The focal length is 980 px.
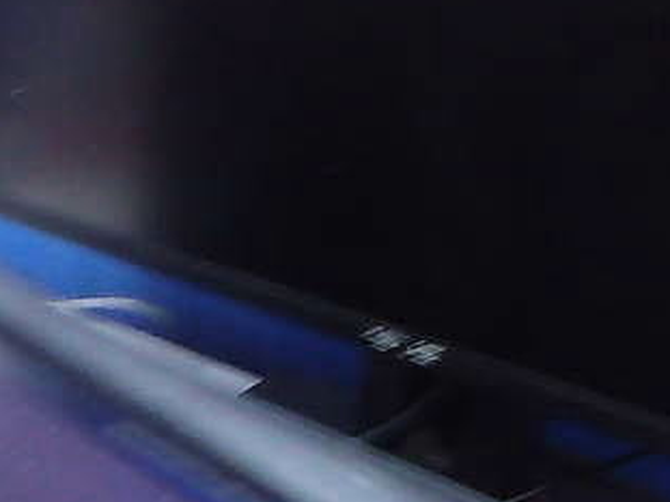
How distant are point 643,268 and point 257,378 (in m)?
0.294

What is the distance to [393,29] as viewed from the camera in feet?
0.934

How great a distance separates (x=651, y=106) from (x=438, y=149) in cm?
6.5

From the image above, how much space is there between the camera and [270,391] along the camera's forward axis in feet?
1.659

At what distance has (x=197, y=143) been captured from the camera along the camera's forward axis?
13.46 inches

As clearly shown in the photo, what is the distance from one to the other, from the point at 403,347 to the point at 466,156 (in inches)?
3.03

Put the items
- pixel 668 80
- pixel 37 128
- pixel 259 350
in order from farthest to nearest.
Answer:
pixel 259 350 > pixel 37 128 > pixel 668 80

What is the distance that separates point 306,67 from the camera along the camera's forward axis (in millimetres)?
306

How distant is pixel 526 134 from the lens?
277 mm

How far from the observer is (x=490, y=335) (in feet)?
1.024

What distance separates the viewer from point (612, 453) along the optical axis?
449 mm

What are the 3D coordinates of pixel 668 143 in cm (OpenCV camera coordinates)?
(8.9, -2.9, 25.8)

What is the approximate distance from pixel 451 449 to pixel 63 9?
22.6 cm

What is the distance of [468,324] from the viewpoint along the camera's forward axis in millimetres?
314

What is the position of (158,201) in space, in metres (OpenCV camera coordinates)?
(-0.065, -0.018, 0.363)

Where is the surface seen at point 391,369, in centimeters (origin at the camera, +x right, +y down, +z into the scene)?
(2.3, 4.9, 40.8)

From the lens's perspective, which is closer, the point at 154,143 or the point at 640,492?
the point at 154,143

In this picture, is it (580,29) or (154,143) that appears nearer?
(580,29)

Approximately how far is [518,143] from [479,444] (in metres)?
0.161

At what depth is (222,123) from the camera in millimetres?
332

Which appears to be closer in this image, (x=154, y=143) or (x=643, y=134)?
(x=643, y=134)

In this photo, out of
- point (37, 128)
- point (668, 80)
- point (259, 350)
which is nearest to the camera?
point (668, 80)

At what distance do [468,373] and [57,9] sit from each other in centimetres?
19.1
